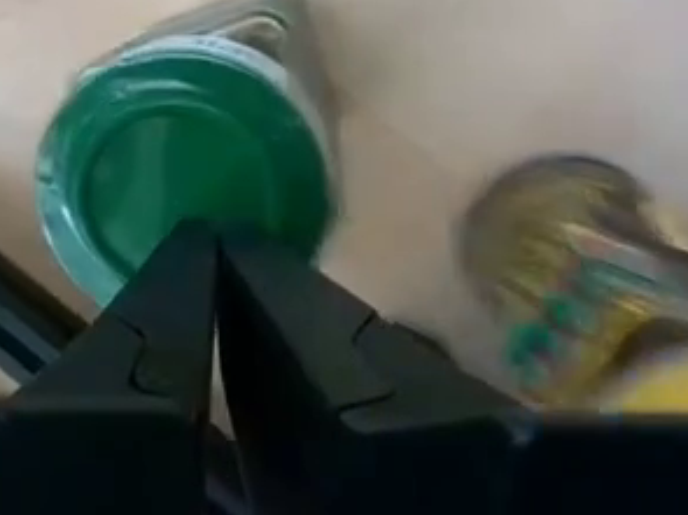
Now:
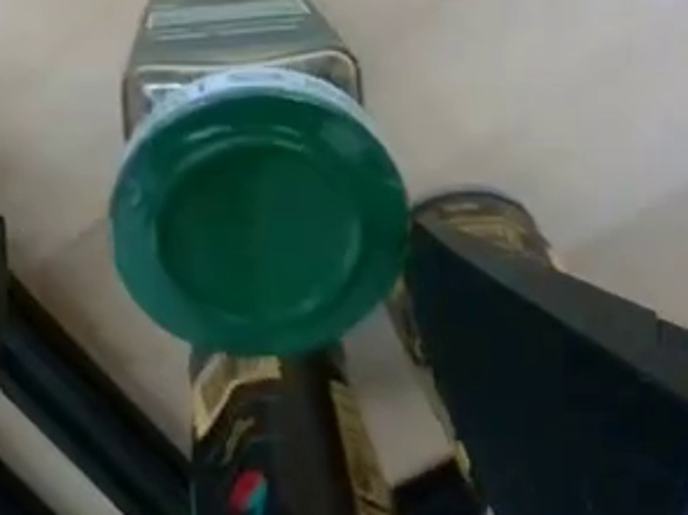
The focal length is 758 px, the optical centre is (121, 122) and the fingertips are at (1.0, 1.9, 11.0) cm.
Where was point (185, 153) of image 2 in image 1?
[90, 129]
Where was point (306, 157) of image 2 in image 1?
[206, 111]
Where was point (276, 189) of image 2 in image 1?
[182, 148]
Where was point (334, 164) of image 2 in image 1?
[236, 114]
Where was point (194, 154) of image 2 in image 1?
[98, 128]
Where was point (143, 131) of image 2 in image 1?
[58, 113]
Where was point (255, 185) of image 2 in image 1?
[161, 146]
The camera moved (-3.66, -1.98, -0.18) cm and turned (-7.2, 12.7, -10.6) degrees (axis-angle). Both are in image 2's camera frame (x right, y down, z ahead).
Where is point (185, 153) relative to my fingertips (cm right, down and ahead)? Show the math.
Match in image 1: (90, 129)
Lens distortion: small
With the camera's turn undone = (90, 129) rotated by (7.2, -12.7, 10.6) degrees = (-75, 10)
Shift in x = -75 - 185 = -260 px
Pixels from centre = -75 - 121 = -196 px
Depth = (focal length * move right - pixels from centre * move ahead) / shift = (758 * (-3.66) - (-196) * (-0.18)) / (-260) = (-2774.28 - 35.28) / (-260) = -2809.56 / (-260) = 10.8 cm
Right of the camera = (x - centre x) * depth / focal length = (185 - 121) * 10.8 / 758 = 0.9 cm
Down from the camera = (y - centre y) * depth / focal length = (153 - 122) * 10.8 / 758 = 0.4 cm
Offset = (right, down, depth) - fingertips = (0.9, 0.4, 10.8) - (1.0, 1.9, 11.0) = (-0.1, -1.5, -0.2) cm
Between the fingers? maybe
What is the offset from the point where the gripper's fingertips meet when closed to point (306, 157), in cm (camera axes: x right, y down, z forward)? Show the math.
Match in image 1: (206, 111)
Lens distortion: small
With the camera's turn undone = (206, 111) rotated by (7.2, -12.7, 10.6) degrees = (48, 16)
Shift in x = 48 - 306 = -258 px
Pixels from centre = 48 - 121 = -73 px
Depth = (focal length * move right - pixels from centre * move ahead) / shift = (758 * (-3.66) - (-73) * (-0.18)) / (-258) = (-2774.28 - 13.14) / (-258) = -2787.42 / (-258) = 10.8 cm
Right of the camera = (x - centre x) * depth / focal length = (306 - 121) * 10.8 / 758 = 2.6 cm
Down from the camera = (y - centre y) * depth / focal length = (157 - 122) * 10.8 / 758 = 0.5 cm
Offset = (right, down, depth) - fingertips = (2.6, 0.5, 10.8) - (1.0, 1.9, 11.0) = (1.6, -1.4, -0.2) cm
Between the fingers? maybe
